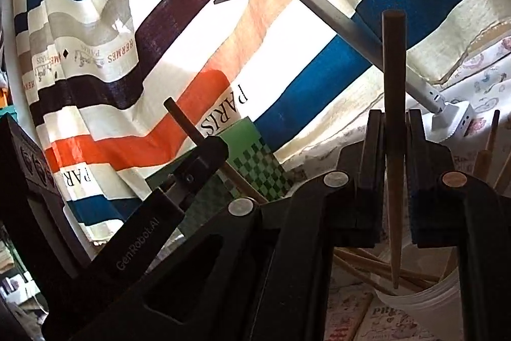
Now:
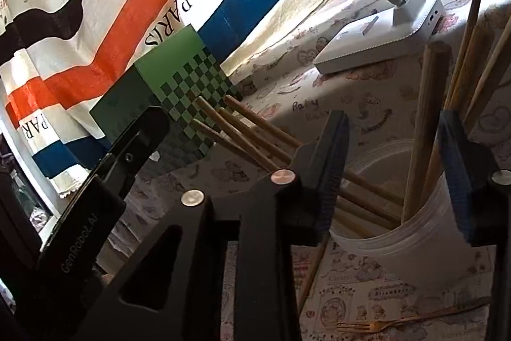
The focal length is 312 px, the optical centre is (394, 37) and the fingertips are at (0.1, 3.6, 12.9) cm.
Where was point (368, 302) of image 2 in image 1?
out of view
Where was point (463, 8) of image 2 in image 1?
[490, 111]
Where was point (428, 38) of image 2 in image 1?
[461, 140]
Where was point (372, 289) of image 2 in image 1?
out of view
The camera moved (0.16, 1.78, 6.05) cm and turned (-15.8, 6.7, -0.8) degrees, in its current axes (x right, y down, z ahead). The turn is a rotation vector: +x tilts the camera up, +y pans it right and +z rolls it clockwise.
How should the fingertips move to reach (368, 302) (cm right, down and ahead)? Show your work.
In image 1: out of view, so can't triangulate
Estimated depth ≈ 19.8 cm
Right of the camera ≈ -2.2 cm
Down from the camera ≈ 23.1 cm
Offset = (right, down, depth) - fingertips = (-2.2, 23.1, 19.8) - (0.1, 3.6, 12.9) = (-2.3, 19.5, 6.9) cm
Between the fingers? no
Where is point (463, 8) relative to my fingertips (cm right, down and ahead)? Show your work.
In image 1: (490, 111)
Lens distortion: too large to triangulate
Estimated depth ≈ 29.1 cm
Right of the camera ≈ 6.6 cm
Down from the camera ≈ -2.8 cm
Offset = (right, down, depth) - fingertips = (6.6, -2.8, 29.1) - (0.1, 3.6, 12.9) = (6.5, -6.4, 16.2) cm
Between the fingers? no
